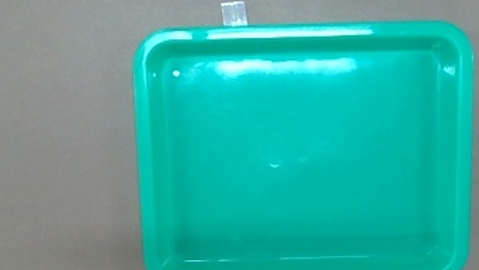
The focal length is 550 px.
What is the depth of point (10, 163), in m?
0.566
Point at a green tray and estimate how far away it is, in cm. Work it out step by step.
Pixel: (304, 149)
Opposite edges: (140, 161), (470, 151)
Apparent size = √((470 - 140)² + (161 - 151)²) = 330 px
Real size ≈ 32.7 cm
Distance from the camera = focal length · real size / apparent size = 550 · 32.7 / 330 = 54.5 cm
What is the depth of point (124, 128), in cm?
56.3
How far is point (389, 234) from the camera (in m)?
0.580
